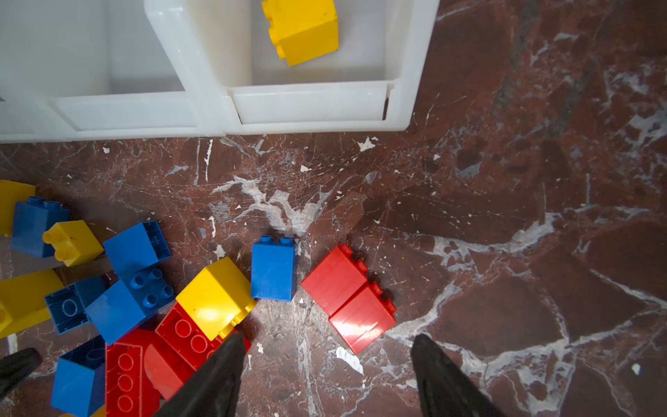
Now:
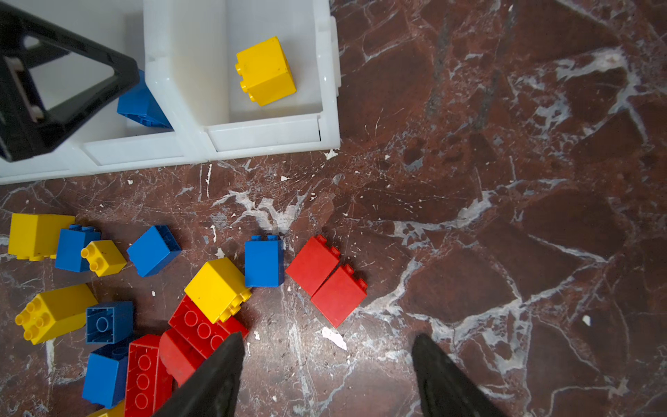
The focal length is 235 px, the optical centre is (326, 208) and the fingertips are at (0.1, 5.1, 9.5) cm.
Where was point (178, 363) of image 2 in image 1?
[166, 378]
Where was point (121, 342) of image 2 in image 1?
[96, 339]
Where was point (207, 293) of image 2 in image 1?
[205, 304]
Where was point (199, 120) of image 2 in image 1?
[220, 78]
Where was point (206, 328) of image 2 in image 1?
[202, 341]
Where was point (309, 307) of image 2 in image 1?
[323, 323]
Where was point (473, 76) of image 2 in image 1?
[560, 65]
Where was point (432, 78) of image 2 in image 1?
[507, 60]
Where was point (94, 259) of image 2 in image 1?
[61, 247]
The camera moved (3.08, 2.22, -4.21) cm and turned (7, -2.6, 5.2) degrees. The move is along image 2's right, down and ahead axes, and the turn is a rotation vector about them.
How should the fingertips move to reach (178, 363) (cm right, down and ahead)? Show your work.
In image 1: (166, 378)
Lens distortion: small
With the camera's turn undone = (166, 378) rotated by (-7, 2.6, -5.2) degrees = (184, 435)
Disparity in y = 435 - 363 = 72 px
Pixels from centre = 435 - 208 = 227 px
Depth = (focal length * move down - pixels from centre * move ahead) / disparity = (235 * 2.22 - 227 * (-4.21)) / 72 = (521.7 - (-955.67)) / 72 = 1477.37 / 72 = 20.5 cm
Right of the camera ~ -12.9 cm
Down from the camera ~ 12.6 cm
From the fingertips = (right, down, depth) - fingertips = (-12.9, 12.6, 20.5) - (0.1, 5.1, 9.5) = (-13.0, 7.5, 11.0) cm
Between the fingers? no
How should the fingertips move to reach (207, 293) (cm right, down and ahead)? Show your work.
In image 1: (205, 304)
Lens distortion: small
With the camera's turn undone = (205, 304) rotated by (-7, 2.6, -5.2) degrees = (222, 348)
Disparity in y = 348 - 293 = 55 px
Pixels from centre = 348 - 208 = 140 px
Depth = (focal length * move down - pixels from centre * move ahead) / disparity = (235 * 2.22 - 140 * (-4.21)) / 55 = (521.7 - (-589.4)) / 55 = 1111.1 / 55 = 20.2 cm
Right of the camera ~ -10.2 cm
Down from the camera ~ 6.8 cm
From the fingertips = (right, down, depth) - fingertips = (-10.2, 6.8, 20.2) - (0.1, 5.1, 9.5) = (-10.3, 1.7, 10.7) cm
Between the fingers? no
